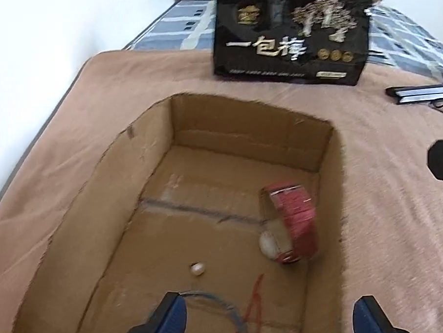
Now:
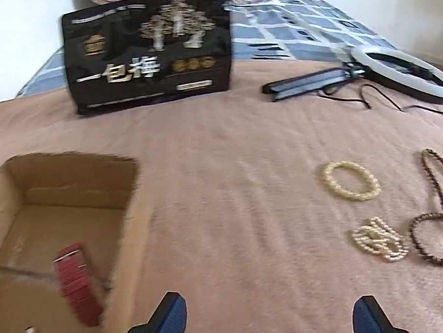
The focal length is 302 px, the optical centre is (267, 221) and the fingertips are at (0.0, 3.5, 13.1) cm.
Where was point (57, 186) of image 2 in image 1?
[226, 132]
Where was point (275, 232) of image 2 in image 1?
[422, 209]
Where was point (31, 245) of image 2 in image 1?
[187, 183]
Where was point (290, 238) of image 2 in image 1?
[433, 216]
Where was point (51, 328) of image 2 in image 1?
[219, 267]
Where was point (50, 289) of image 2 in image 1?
[219, 227]
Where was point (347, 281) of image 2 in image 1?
out of view
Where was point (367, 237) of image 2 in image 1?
out of view
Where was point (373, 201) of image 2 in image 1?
out of view
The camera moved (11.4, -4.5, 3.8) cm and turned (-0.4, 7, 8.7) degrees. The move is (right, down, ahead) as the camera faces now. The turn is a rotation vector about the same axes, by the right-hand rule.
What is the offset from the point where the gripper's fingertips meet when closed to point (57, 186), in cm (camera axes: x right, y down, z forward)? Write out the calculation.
Same point in image 1: (226, 132)
Lens distortion: too large to triangulate
Depth ≈ 23.7 cm
Right of the camera ≈ -20.1 cm
Down from the camera ≈ -3.3 cm
Offset = (right, down, depth) − fingertips = (-20.1, -3.3, 23.7) − (0.0, 3.5, 13.1) = (-20.1, -6.8, 10.6) cm
Between the fingers? no
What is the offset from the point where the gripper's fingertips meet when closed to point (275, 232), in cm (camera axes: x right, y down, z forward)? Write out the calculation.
Same point in image 1: (422, 209)
Lens distortion: too large to triangulate
Depth ≈ 26.4 cm
Right of the camera = (x − centre x) × depth / focal length = (275 − 267) × 26.4 / 302 = 0.7 cm
Down from the camera = (y − centre y) × depth / focal length = (232 − 221) × 26.4 / 302 = 1.0 cm
Offset = (right, down, depth) − fingertips = (0.7, 1.0, 26.4) − (0.0, 3.5, 13.1) = (0.7, -2.5, 13.3) cm
Between the fingers? no
